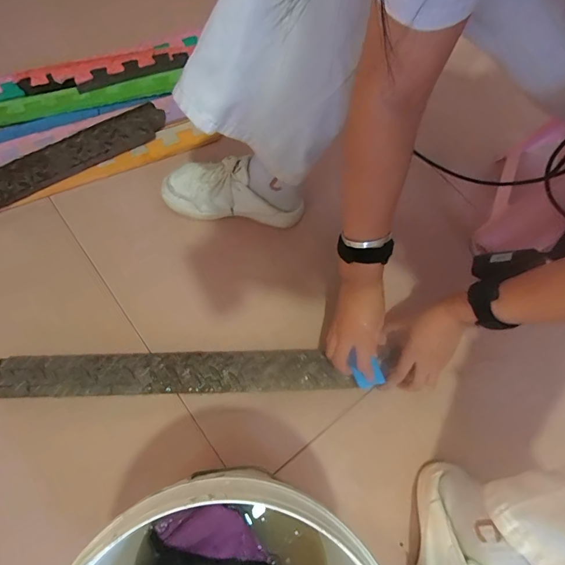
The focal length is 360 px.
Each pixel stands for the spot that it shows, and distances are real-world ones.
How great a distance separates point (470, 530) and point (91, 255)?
64.5 cm

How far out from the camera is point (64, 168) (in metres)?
0.579

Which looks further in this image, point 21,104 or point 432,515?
point 21,104

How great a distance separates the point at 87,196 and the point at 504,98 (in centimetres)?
70.1

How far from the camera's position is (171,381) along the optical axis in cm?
49.8

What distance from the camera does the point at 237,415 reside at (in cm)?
52.8

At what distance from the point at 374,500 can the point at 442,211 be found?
0.471 m

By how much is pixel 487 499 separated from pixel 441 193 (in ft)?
1.506

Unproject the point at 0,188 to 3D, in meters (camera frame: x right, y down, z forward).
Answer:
(-0.446, -0.148, 0.547)

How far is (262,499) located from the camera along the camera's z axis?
0.259 m

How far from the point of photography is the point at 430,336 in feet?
1.606

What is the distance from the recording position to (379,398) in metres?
0.550

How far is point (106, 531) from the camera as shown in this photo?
0.840 feet

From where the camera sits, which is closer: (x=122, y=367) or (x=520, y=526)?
(x=520, y=526)

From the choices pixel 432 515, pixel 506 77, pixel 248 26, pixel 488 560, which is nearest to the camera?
pixel 248 26

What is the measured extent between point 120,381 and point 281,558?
0.298 m

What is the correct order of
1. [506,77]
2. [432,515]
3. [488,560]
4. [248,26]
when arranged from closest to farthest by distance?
1. [248,26]
2. [488,560]
3. [432,515]
4. [506,77]

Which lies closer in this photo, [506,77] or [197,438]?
[197,438]

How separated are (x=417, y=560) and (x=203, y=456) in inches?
11.94

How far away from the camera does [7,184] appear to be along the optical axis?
0.551 meters

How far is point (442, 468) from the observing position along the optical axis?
1.629 ft

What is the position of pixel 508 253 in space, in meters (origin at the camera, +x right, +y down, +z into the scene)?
(0.262, -0.033, 0.438)

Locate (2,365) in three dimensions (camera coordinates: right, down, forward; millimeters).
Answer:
(-390, 115, 480)
